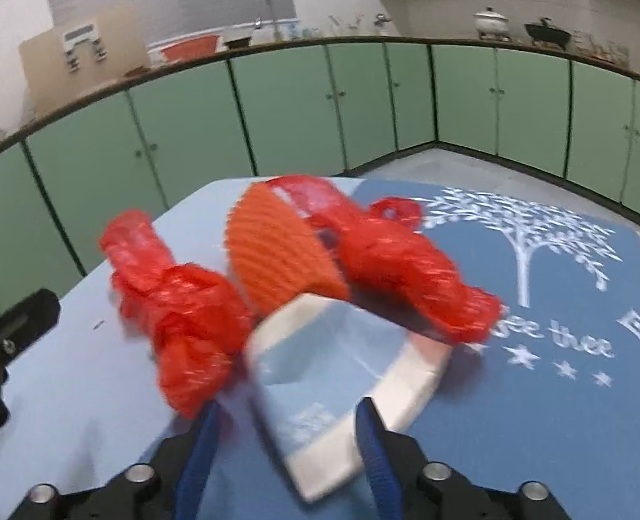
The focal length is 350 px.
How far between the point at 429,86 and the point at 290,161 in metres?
1.188

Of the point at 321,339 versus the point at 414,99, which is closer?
the point at 321,339

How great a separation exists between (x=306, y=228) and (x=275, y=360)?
90 mm

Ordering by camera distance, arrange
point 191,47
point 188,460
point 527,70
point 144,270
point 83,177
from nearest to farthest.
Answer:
point 188,460, point 144,270, point 83,177, point 191,47, point 527,70

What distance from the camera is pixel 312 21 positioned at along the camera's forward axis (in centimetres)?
193.6

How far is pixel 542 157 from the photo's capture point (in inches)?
65.69

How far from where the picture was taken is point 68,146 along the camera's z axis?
1.018 metres

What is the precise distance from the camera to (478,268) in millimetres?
238

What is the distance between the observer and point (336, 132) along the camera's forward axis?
5.670 feet

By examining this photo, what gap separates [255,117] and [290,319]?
4.887ft

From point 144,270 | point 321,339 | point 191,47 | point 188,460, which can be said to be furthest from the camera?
point 191,47

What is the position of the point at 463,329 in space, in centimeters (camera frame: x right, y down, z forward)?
(6.6, 2.9, 14.8)

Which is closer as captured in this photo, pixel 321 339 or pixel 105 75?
pixel 321 339

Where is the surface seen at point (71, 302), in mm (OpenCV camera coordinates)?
(-246, 33, 281)

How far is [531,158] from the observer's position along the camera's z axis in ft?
5.692

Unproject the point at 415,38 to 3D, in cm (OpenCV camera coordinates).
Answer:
(62.4, -143.2, 183.4)

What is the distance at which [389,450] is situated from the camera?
83 mm

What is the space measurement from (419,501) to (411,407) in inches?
3.32

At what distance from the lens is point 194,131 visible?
4.338ft

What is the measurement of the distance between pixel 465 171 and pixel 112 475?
6.834ft

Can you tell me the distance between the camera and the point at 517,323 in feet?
0.618

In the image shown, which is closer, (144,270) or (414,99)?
(144,270)

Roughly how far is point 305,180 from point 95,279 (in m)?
0.240
